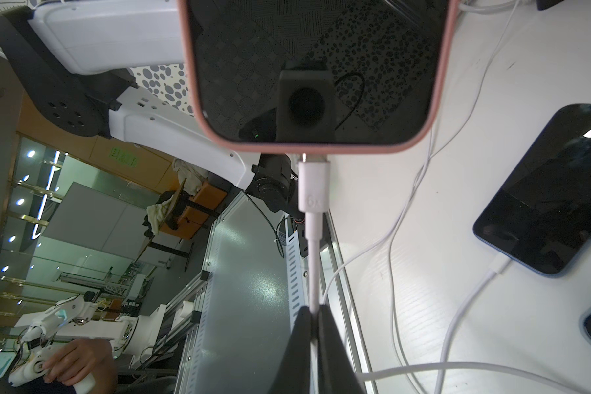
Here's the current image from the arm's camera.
Q1. How far am I from the phone near (565, 186), measured at the fingertips? Reply in plain English.
A1. From the end effector fingertips to the phone near (565, 186) it is 246 mm.

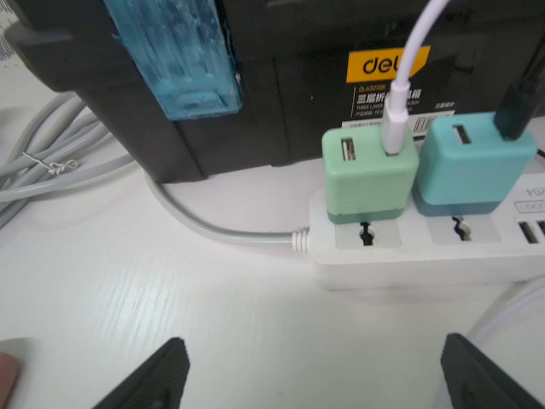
Q2. How far am I from the pink case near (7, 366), measured at the fingertips? Reply in plain English.
A2. From the end effector fingertips to the pink case it is 172 mm.

